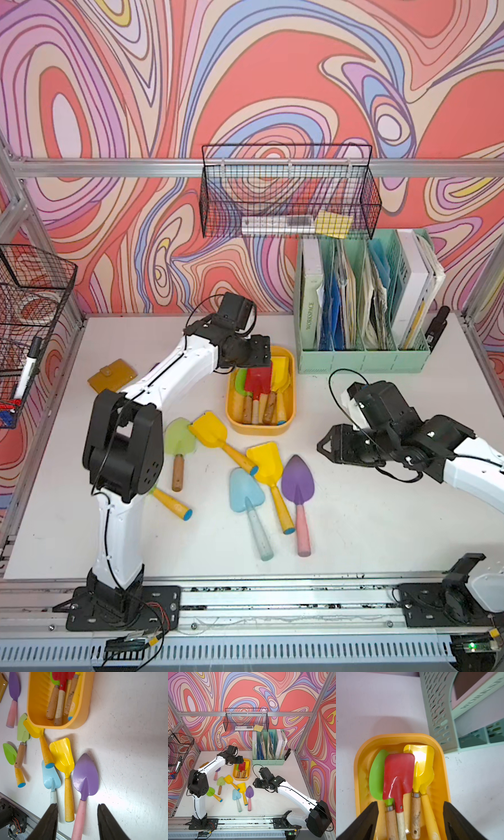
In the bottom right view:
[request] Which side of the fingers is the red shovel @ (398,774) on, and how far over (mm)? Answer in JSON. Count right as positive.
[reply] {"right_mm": -22}
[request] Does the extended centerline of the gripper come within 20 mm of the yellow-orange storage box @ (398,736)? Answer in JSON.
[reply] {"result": false}
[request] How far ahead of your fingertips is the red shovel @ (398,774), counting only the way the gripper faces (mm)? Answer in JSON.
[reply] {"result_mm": 87}
